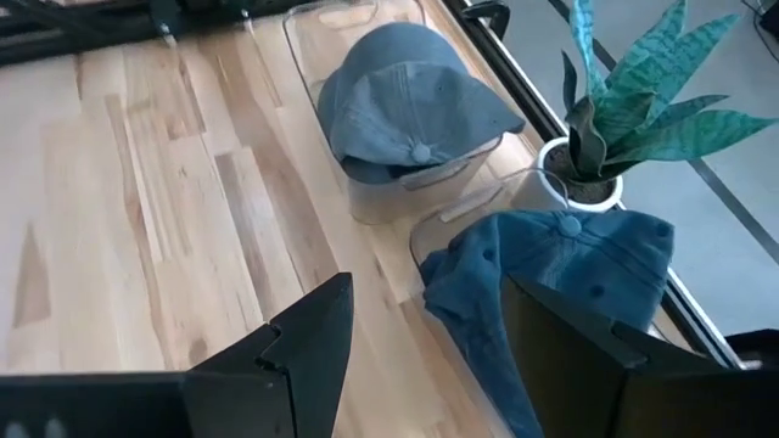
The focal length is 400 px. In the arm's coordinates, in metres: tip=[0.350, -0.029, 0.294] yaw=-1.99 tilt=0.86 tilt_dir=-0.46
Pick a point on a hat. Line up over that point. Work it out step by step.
Hat: pixel (407, 111)
Where the gripper would land: (394, 391)
Offset right in the image ~ 0.007 m
Offset up in the image ~ 0.240 m
Image right, in the arm's axes = (cos(yaw), sin(yaw)) = (cos(-1.99), sin(-1.99)) = (-0.407, -0.913)
Image up, in the arm's axes = (-sin(yaw), cos(yaw)) = (0.913, -0.407)
Move = offset right * image right + offset up * image up = 0.007 * (-0.407, -0.913) + 0.240 * (0.913, -0.407) = (0.216, -0.104) m
Goal = tip + move = (0.350, -0.029) + (0.216, -0.104) = (0.566, -0.133) m
Length of the move = sqrt(0.216**2 + (-0.104)**2) = 0.240 m
Already lined up (within 0.02 m)? 0.240 >= 0.02, so no
